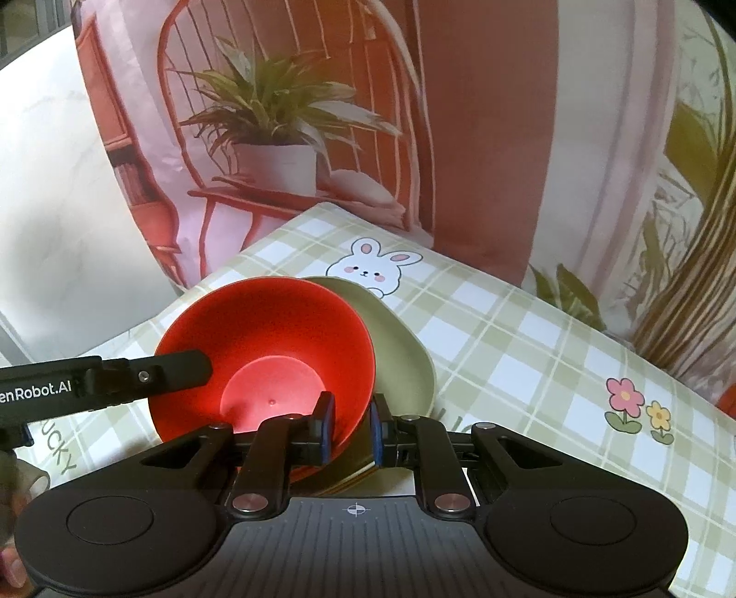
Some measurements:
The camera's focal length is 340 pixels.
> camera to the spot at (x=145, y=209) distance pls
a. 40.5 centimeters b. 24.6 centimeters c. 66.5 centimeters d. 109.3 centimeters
c
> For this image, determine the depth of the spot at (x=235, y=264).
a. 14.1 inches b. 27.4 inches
a
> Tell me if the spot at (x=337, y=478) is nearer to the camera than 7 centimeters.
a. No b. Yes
a
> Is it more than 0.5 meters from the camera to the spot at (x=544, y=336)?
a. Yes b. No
b
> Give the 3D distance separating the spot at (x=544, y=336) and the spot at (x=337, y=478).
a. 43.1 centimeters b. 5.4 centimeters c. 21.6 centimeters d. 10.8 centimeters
c
